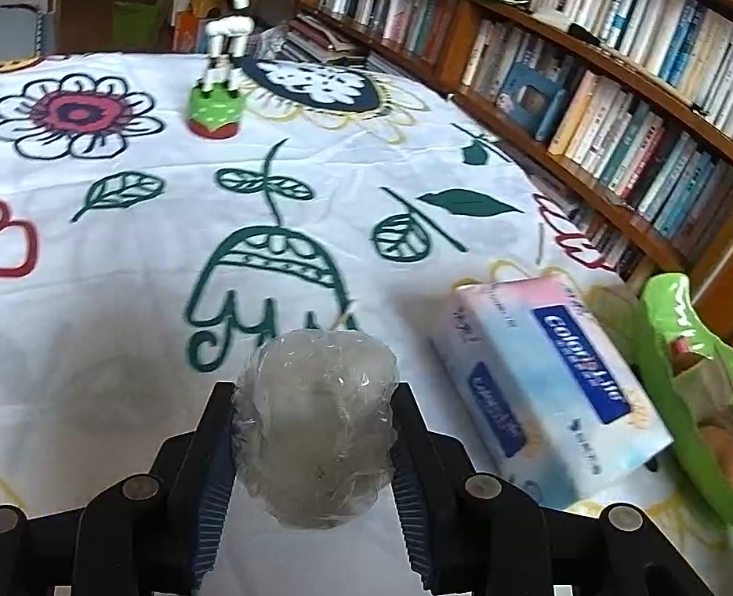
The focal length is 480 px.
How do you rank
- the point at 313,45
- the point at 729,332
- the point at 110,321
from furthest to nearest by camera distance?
the point at 313,45
the point at 729,332
the point at 110,321

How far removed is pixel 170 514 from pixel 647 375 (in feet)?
1.004

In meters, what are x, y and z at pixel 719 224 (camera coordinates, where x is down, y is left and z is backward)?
(-0.128, -0.694, -0.752)

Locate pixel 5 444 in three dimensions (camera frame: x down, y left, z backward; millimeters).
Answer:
(64, 148, -154)

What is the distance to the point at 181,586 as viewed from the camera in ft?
0.207

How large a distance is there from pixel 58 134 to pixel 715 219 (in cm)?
102.9

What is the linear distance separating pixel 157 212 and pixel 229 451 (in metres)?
0.217

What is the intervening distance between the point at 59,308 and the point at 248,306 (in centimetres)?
10.1

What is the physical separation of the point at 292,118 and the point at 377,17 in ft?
3.979

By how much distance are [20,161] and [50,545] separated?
1.016 feet

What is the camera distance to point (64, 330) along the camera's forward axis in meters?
0.201

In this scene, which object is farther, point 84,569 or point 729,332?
point 729,332

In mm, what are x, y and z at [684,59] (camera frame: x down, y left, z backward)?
(-448, -644, -716)

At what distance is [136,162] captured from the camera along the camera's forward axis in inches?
11.87

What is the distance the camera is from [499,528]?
71 millimetres

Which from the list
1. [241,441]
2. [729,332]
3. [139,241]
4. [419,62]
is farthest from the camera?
[419,62]

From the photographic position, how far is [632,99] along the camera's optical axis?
0.839 metres

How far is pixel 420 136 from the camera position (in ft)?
1.543

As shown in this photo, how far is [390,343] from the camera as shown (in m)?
0.266

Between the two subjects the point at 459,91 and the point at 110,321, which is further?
the point at 459,91

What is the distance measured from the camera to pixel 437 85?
116.7cm

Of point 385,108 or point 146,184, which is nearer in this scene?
point 146,184

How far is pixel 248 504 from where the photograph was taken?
0.593 ft
